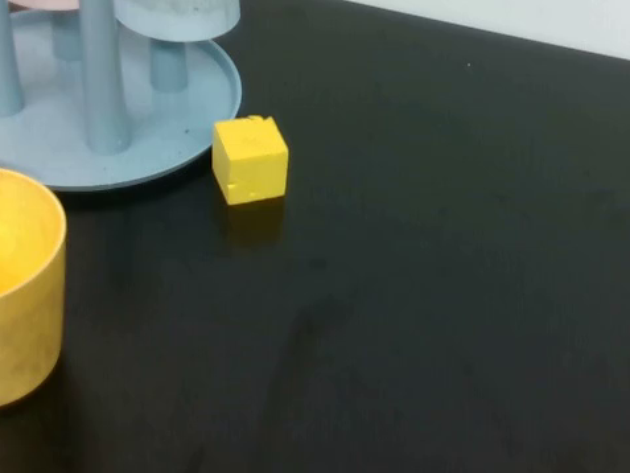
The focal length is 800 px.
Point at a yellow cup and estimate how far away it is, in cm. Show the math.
Pixel: (27, 218)
Endpoints: (26, 177), (26, 394)
Size in the image = 394 − 177 = 217 px
Actual size ≈ 9.6 cm
Distance = focal length × actual size ÷ size in the image = 800 × 9.6 ÷ 217 = 35.4 cm
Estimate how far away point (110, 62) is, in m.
0.434
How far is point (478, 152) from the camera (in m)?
0.537
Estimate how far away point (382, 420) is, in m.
0.381
